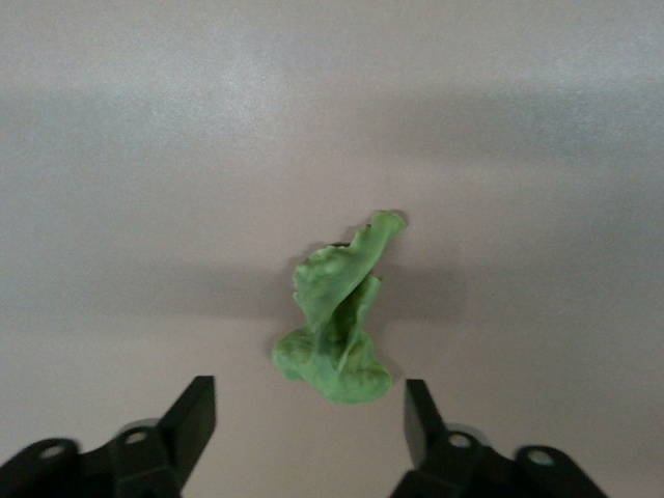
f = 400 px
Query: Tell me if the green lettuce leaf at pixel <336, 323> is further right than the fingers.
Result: Yes
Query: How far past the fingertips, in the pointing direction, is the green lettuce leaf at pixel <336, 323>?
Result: ~6.2 cm
